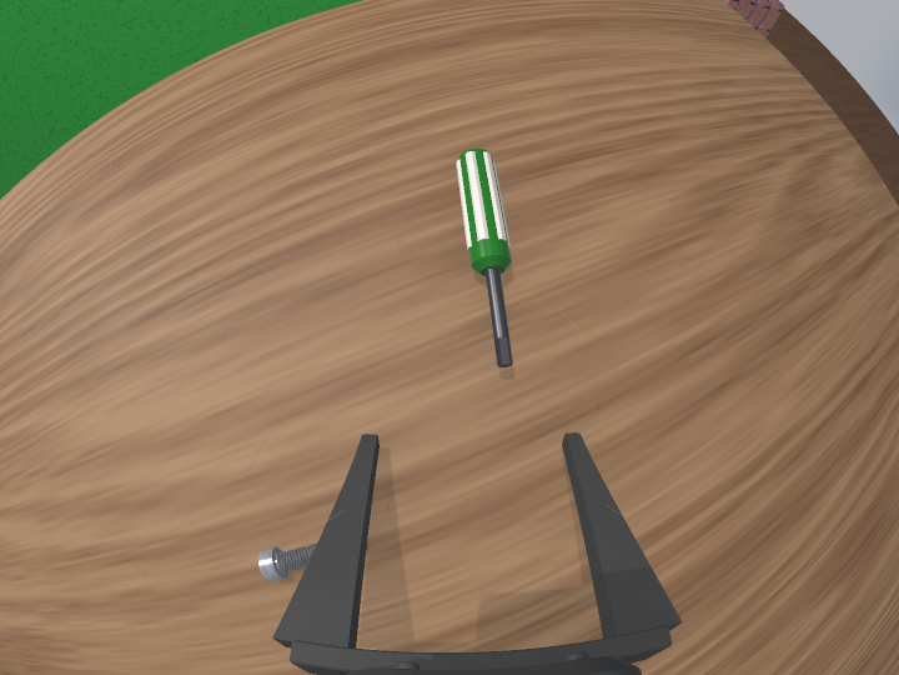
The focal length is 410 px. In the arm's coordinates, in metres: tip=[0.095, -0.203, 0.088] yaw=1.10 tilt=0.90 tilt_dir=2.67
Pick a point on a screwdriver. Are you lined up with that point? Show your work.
Screwdriver: at (486, 236)
Spot straight below the gripper: (470, 441)
Offset right in the picture ≈ 0.006 m
Offset up in the picture ≈ 0.074 m
Picture right, in the arm's axes = (cos(yaw), sin(yaw)) = (cos(1.10), sin(1.10)) = (0.454, 0.891)
Picture up, in the arm's axes = (-sin(yaw), cos(yaw)) = (-0.891, 0.454)
Move = offset right × picture right + offset up × picture up = 0.006 × (0.454, 0.891) + 0.074 × (-0.891, 0.454) = (-0.063, 0.039) m
Goal = tip + move = (0.095, -0.203) + (-0.063, 0.039) = (0.032, -0.164) m
Distance to move = √((-0.063)² + 0.039²) = 0.074 m
Lined up (within 0.02 m)? 0.074 ≥ 0.02, so no
